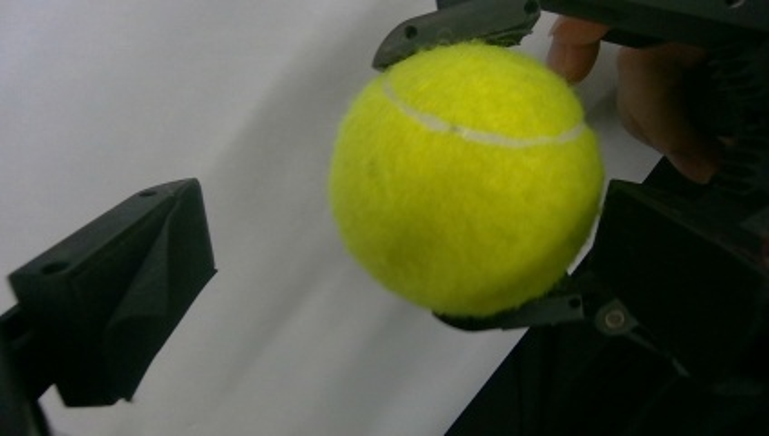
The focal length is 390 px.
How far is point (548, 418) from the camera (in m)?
0.284
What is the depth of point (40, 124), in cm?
15.7
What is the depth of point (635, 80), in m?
0.152
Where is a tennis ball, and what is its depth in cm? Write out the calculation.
Location: (465, 178)
Opposite edges: (406, 296), (525, 57)
Size in pixels = sqrt((525 - 406)^2 + (296 - 57)^2) = 267 px
Real size ≈ 6.4 cm
Depth = focal length * real size / size in pixels = 390 * 6.4 / 267 = 9.3 cm
